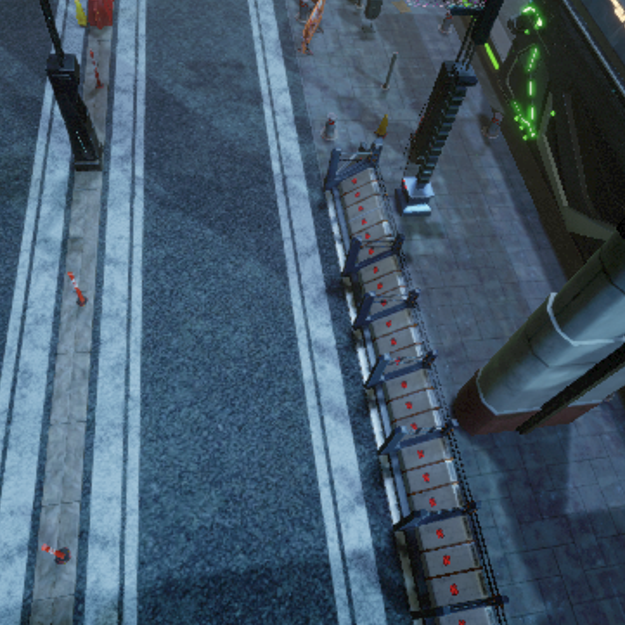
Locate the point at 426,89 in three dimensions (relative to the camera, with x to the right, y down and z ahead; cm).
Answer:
(309, -604, 1453)

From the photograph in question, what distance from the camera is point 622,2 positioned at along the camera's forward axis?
10.1m

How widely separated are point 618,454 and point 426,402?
12.6 ft

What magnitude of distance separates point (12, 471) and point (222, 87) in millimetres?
9694

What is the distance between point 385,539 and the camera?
891cm

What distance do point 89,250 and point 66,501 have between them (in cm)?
467

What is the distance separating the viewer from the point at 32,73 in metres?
13.1

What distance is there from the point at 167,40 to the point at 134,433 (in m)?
10.4

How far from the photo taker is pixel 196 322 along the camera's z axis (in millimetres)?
10376

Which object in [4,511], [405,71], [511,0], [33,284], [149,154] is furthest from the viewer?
[511,0]

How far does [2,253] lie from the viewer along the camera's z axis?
1062 centimetres

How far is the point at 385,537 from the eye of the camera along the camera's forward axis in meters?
8.93

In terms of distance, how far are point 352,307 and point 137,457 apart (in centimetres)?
468

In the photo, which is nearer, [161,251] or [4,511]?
[4,511]

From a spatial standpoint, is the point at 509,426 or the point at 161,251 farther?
the point at 161,251

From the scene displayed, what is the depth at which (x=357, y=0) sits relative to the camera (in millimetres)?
16199

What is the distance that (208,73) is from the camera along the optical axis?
45.3 ft

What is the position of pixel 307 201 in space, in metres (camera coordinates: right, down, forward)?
(-0.10, -2.48, 12.12)

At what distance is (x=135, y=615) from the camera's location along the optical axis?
8069mm

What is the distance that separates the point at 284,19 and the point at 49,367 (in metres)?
11.4

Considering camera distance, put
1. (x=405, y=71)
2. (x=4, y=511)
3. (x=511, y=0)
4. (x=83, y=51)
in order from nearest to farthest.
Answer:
(x=4, y=511) → (x=83, y=51) → (x=405, y=71) → (x=511, y=0)

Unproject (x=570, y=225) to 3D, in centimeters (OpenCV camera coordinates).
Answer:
(566, -192, 1189)

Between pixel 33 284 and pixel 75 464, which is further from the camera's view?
pixel 33 284
